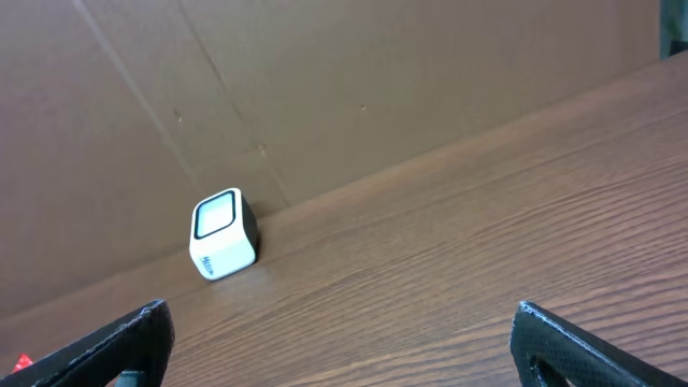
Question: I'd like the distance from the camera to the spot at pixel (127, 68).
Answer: about 56.0 cm

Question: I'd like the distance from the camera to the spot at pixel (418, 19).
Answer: about 53.2 cm

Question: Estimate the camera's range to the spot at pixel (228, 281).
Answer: about 52.0 cm

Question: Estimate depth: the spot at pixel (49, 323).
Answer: about 65.4 cm

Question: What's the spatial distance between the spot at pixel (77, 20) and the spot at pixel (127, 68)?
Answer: about 9.0 cm

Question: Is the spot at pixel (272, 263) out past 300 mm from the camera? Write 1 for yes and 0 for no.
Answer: 1

